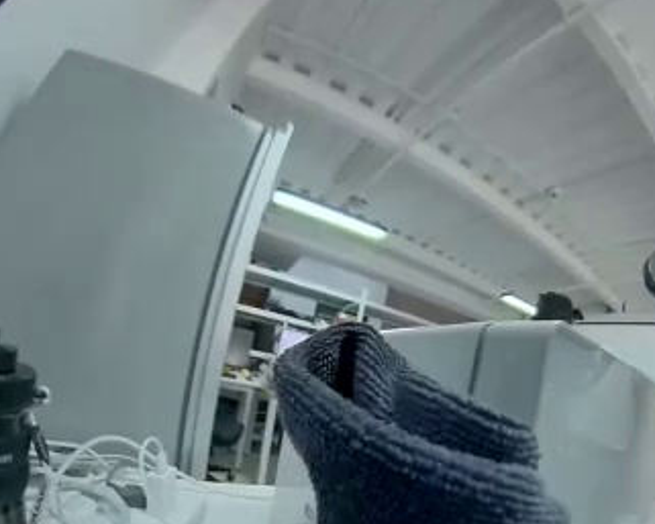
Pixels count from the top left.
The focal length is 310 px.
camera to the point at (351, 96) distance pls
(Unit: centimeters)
About 237.0 centimeters from the camera.

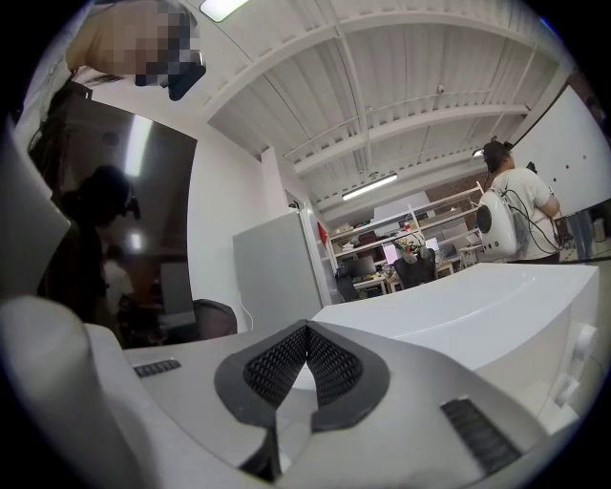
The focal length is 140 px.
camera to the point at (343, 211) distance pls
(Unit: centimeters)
About 385.2 centimeters from the camera.

